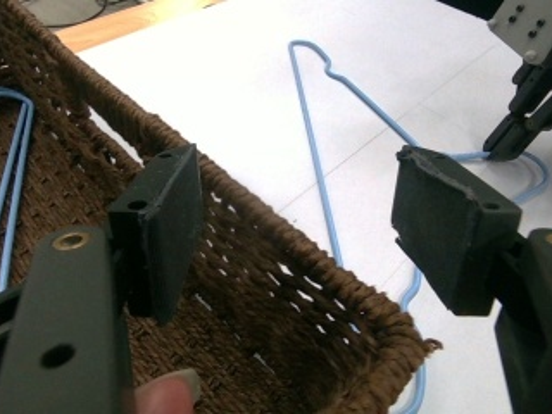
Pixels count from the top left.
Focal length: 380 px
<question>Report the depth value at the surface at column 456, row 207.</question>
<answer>Approximately 9 centimeters.</answer>
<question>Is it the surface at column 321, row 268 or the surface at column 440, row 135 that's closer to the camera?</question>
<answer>The surface at column 321, row 268.</answer>
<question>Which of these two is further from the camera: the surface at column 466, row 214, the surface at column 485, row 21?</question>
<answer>The surface at column 485, row 21.</answer>
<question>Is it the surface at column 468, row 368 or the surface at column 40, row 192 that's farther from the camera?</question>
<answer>The surface at column 40, row 192.</answer>
